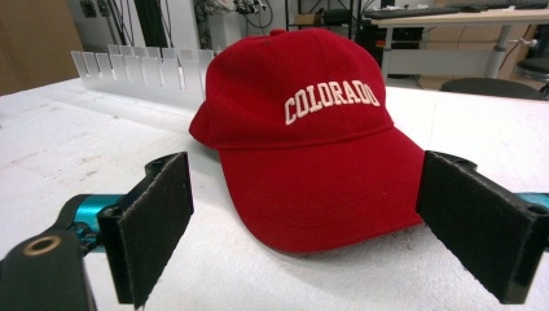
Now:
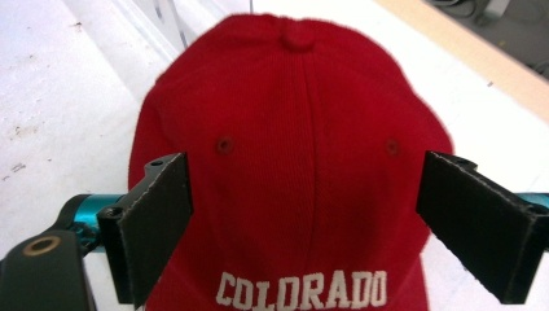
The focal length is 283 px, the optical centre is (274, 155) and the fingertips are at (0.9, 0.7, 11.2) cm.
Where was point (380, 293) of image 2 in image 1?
[373, 98]
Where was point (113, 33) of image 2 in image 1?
[142, 115]
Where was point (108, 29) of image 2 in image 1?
[138, 114]
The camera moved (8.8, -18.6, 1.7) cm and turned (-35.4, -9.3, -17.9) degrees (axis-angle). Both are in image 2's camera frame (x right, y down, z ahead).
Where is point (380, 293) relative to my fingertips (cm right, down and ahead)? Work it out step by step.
In image 1: (373, 98)
Lens distortion: small
Without the rotation = (373, 98) rotated by (35.4, 9.3, 17.9) degrees = (537, -92)
Disparity in y = -92 − 293 = -385 px
Pixels from centre = -92 − 155 = -247 px
Depth = (focal length × move down − pixels from centre × move ahead) ÷ disparity = (283 × (-18.6) − (-247) × 1.7) ÷ (-385) = (-5263.8 − (-419.9)) ÷ (-385) = -4843.9 ÷ (-385) = 12.6 cm
Right of the camera = (x − centre x) × depth ÷ focal length = (380 − 274) × 12.6 ÷ 283 = 4.7 cm
Down from the camera = (y − centre y) × depth ÷ focal length = (293 − 155) × 12.6 ÷ 283 = 6.1 cm
From the fingertips = (right, down, depth) − fingertips = (4.7, 6.1, 12.6) − (0.9, 0.7, 11.2) = (3.8, 5.4, 1.4) cm
Between the fingers? no
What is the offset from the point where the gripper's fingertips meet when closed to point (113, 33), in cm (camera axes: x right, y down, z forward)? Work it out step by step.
In image 1: (142, 115)
Lens distortion: small
Without the rotation = (142, 115) rotated by (35.4, 9.3, 17.9) degrees = (212, -151)
Disparity in y = -151 − 33 = -184 px
Pixels from centre = -151 − 155 = -306 px
Depth = (focal length × move down − pixels from centre × move ahead) ÷ disparity = (283 × (-18.6) − (-306) × 1.7) ÷ (-184) = (-5263.8 − (-520.2)) ÷ (-184) = -4743.6 ÷ (-184) = 25.8 cm
Right of the camera ≈ -14.9 cm
Down from the camera ≈ -11.3 cm
From the fingertips = (right, down, depth) − fingertips = (-14.9, -11.3, 25.8) − (0.9, 0.7, 11.2) = (-15.8, -12.0, 14.6) cm
Between the fingers? no
